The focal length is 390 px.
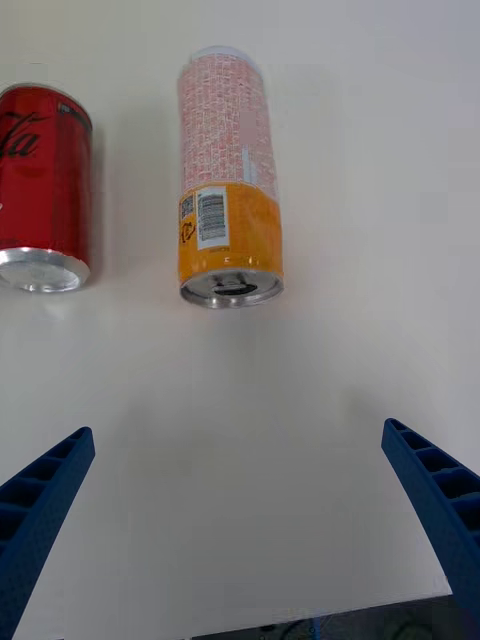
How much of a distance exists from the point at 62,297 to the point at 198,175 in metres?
0.113

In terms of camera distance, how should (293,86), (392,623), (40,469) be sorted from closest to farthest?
(40,469)
(392,623)
(293,86)

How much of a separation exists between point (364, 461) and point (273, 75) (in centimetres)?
24.9

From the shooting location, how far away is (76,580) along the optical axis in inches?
7.62

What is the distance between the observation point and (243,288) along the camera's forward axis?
201mm

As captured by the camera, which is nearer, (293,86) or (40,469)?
(40,469)

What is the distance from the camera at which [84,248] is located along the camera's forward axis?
0.208m

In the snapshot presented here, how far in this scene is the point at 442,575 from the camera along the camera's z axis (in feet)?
0.591

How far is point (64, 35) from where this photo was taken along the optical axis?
0.947 feet

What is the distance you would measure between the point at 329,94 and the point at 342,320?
15.3 cm

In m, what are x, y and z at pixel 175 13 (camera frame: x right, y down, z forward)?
(-0.046, -0.225, 0.284)

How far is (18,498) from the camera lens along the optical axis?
110 millimetres

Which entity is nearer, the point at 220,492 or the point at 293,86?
the point at 220,492

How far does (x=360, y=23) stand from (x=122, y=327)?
10.25 inches

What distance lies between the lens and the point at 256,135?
0.645 ft

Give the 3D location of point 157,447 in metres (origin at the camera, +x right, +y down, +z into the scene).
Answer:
(-0.043, 0.067, 0.207)

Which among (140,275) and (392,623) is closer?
(392,623)

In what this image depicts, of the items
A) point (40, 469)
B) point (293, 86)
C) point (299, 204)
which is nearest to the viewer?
point (40, 469)

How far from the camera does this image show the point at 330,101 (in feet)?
0.829

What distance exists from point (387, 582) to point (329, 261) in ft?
0.536

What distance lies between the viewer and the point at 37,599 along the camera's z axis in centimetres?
19.3

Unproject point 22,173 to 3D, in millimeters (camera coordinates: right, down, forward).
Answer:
(-108, -74, 194)

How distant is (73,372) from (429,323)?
0.199m
